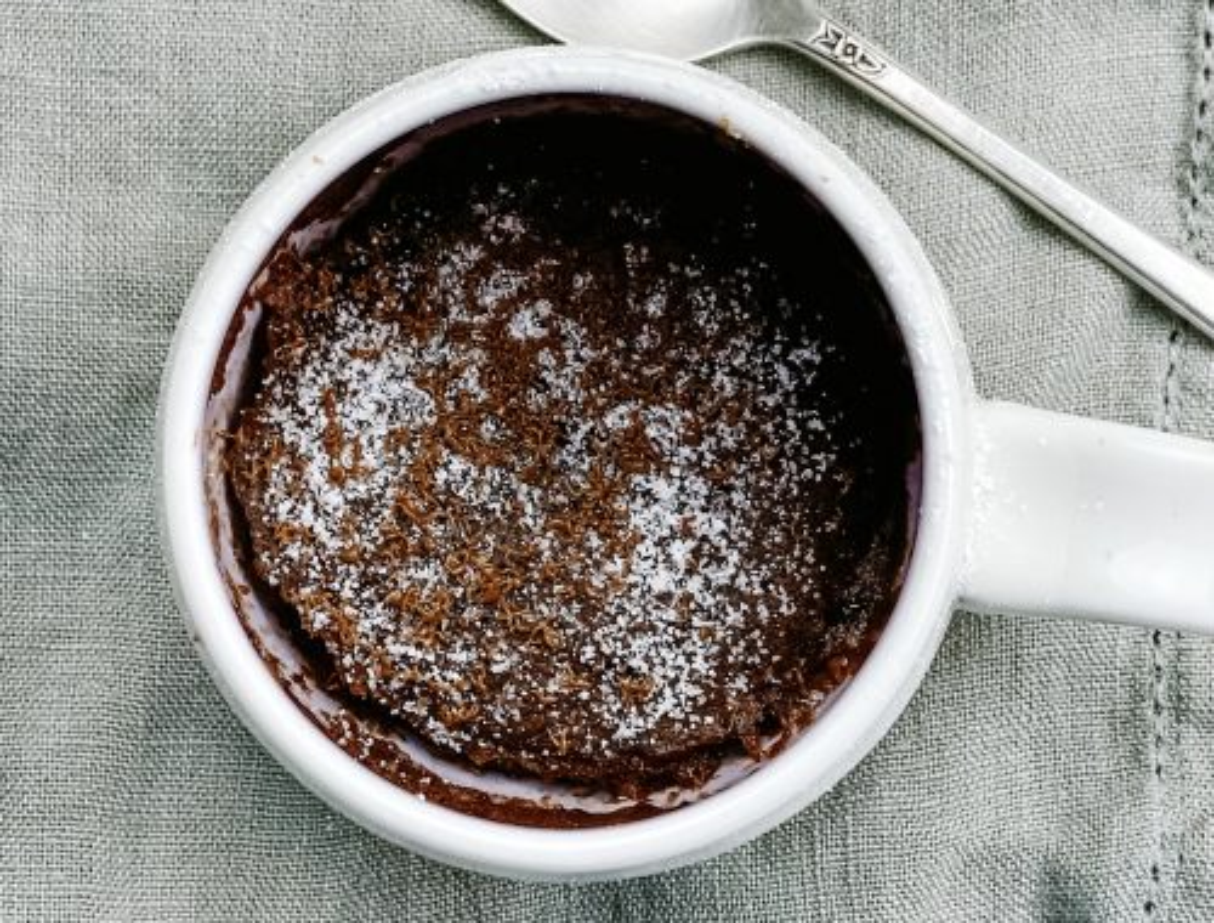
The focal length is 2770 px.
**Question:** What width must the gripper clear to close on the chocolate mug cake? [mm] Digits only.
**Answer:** 77

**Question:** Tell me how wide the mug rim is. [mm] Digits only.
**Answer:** 87

